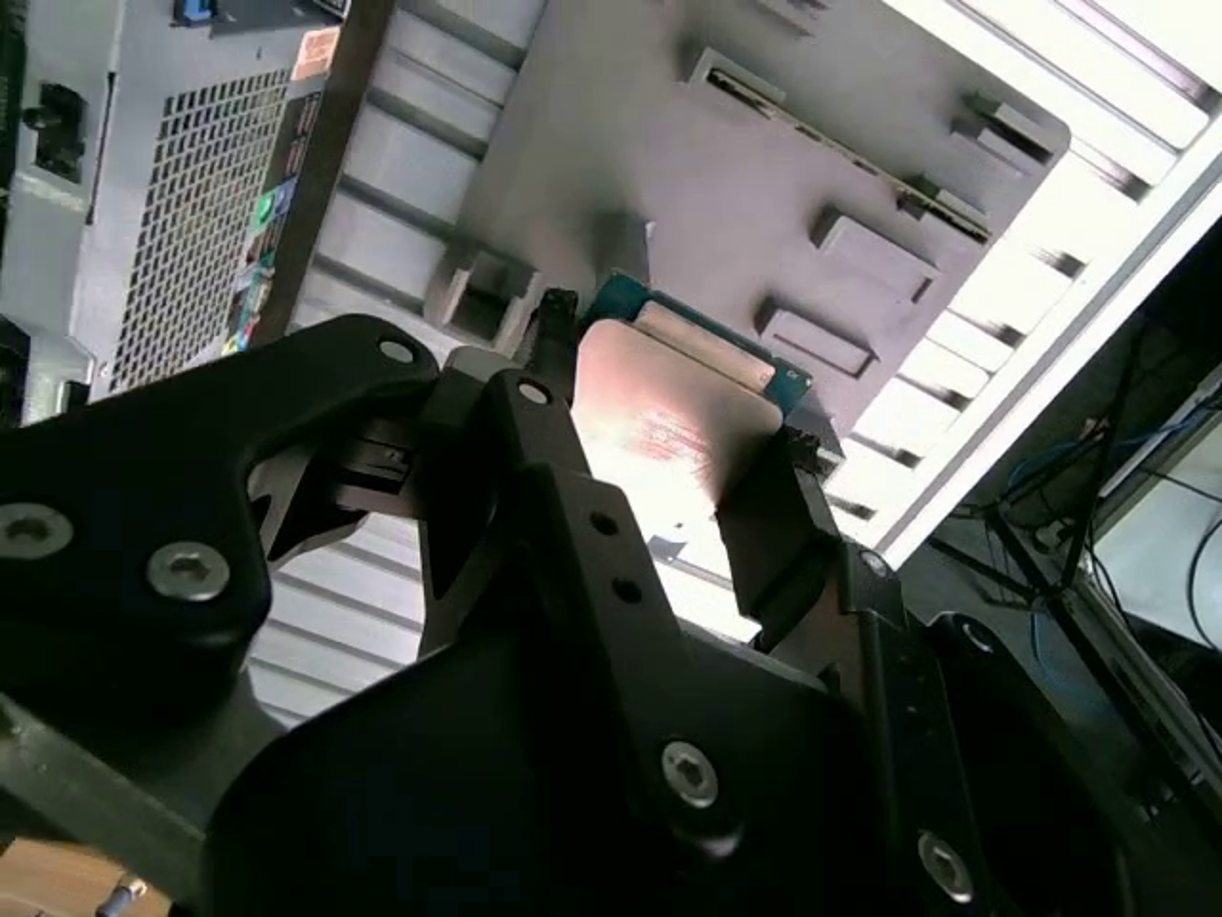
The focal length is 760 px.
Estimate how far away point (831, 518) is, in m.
0.132
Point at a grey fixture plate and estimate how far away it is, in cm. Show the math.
Pixel: (604, 134)
Endpoints: (531, 51), (969, 273)
Size in pixels = sqrt((969 - 531)^2 + (273 - 51)^2) = 491 px
Real size: about 21.5 cm
Depth = focal length * real size / size in pixels = 760 * 21.5 / 491 = 33.3 cm
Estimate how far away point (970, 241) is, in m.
0.314
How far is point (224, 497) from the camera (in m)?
0.072
